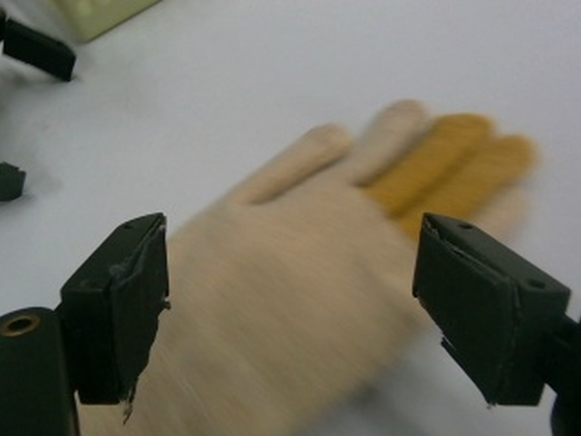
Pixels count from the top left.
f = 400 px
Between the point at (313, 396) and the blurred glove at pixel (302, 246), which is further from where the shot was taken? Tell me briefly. The blurred glove at pixel (302, 246), I'd say.
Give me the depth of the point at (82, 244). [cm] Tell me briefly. Roughly 17.4 cm from the viewpoint.
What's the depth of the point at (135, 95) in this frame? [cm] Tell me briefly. Around 22.5 cm.
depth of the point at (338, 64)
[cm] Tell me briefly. 21.7 cm, roughly.
